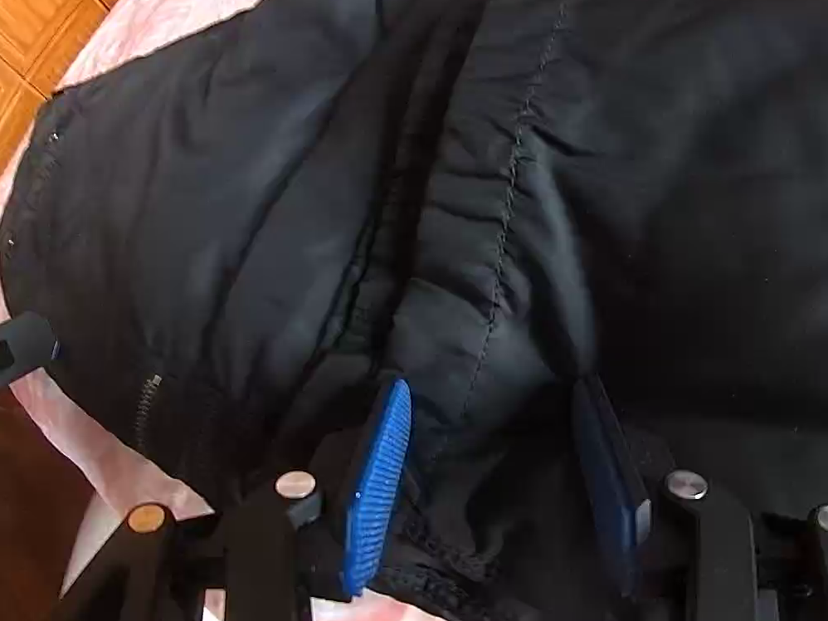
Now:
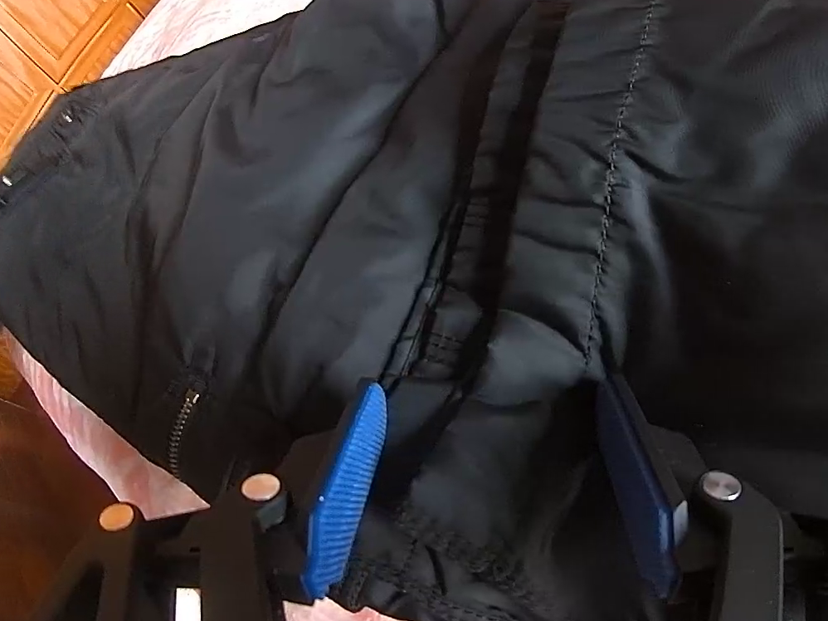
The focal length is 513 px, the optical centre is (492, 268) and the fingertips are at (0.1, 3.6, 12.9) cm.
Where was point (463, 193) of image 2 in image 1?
[387, 175]
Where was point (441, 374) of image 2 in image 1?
[360, 345]
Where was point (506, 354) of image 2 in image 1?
[413, 321]
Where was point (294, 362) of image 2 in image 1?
[240, 342]
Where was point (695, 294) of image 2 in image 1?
[599, 264]
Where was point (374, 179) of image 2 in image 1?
[312, 168]
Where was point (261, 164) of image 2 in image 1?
[213, 158]
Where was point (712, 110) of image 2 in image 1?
[620, 90]
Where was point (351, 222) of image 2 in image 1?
[290, 209]
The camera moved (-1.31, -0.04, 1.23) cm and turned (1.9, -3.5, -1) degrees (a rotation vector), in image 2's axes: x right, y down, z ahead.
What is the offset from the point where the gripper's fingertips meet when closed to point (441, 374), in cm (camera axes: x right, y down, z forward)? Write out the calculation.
Same point in image 1: (360, 345)
Lens distortion: too large to triangulate
Depth by eye ≈ 13.4 cm
Right of the camera = (x - centre x) * depth / focal length = (441 - 492) * 13.4 / 513 = -1.3 cm
Down from the camera = (y - centre y) * depth / focal length = (374 - 268) * 13.4 / 513 = 2.8 cm
From the fingertips = (right, down, depth) - fingertips = (-1.3, 2.8, 13.4) - (0.1, 3.6, 12.9) = (-1.4, -0.8, 0.5) cm
Between the fingers? maybe
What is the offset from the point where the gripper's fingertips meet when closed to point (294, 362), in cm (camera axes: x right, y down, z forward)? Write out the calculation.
Same point in image 1: (240, 342)
Lens distortion: too large to triangulate
Depth by eye ≈ 14.2 cm
Right of the camera ≈ -5.9 cm
Down from the camera ≈ 2.8 cm
From the fingertips = (right, down, depth) - fingertips = (-5.9, 2.8, 14.2) - (0.1, 3.6, 12.9) = (-6.0, -0.8, 1.3) cm
Between the fingers? no
